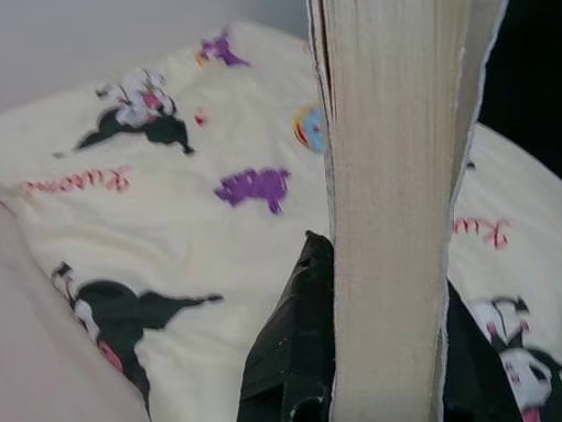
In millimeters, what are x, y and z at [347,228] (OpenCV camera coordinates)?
(9, 3, 64)

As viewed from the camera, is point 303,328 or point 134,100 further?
point 134,100

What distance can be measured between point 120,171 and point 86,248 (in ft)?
0.498

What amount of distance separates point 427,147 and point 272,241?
0.520 meters

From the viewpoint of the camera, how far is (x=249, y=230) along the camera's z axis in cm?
59.5

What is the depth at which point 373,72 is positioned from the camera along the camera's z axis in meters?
0.063

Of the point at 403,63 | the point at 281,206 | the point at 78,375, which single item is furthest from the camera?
the point at 281,206

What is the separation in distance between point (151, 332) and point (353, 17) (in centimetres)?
47.3

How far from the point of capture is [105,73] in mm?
947

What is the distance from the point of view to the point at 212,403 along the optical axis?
16.59 inches

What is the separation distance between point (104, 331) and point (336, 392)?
0.495 meters

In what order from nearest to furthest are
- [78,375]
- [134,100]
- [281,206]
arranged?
[78,375] < [281,206] < [134,100]

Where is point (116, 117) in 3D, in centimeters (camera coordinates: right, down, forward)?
(-28.2, -16.1, 80.2)

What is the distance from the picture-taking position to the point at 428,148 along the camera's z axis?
6.3cm

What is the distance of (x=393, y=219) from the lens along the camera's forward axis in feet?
0.207

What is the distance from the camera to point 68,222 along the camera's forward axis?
0.627 metres

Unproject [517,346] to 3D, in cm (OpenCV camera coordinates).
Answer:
(24.9, 14.3, 46.3)

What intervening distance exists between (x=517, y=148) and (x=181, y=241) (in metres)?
0.516

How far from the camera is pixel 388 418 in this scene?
6.3 cm

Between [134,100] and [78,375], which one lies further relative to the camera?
[134,100]

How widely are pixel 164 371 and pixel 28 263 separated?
1.009ft

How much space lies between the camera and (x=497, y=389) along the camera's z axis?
0.066 meters
